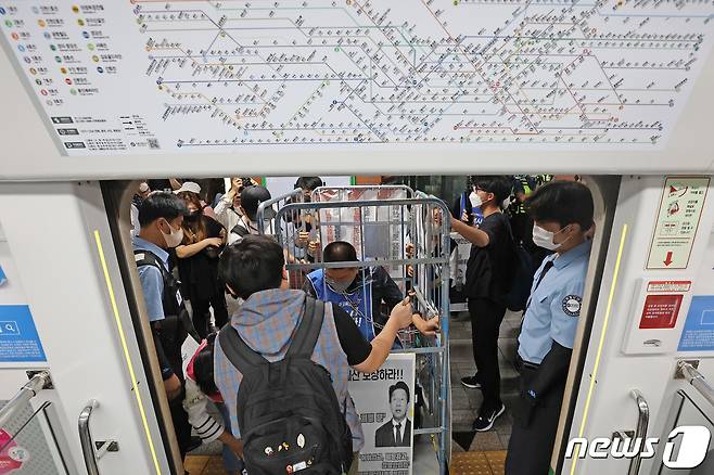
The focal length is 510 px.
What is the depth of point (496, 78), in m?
1.16
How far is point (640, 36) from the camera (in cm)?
110.4
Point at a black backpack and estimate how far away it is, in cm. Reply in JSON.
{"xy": [518, 273], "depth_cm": 279.4}
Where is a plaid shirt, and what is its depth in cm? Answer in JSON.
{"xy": [273, 345], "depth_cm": 147.7}
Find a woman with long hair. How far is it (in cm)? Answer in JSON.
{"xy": [202, 265], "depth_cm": 335.8}
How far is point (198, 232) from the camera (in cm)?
339.1
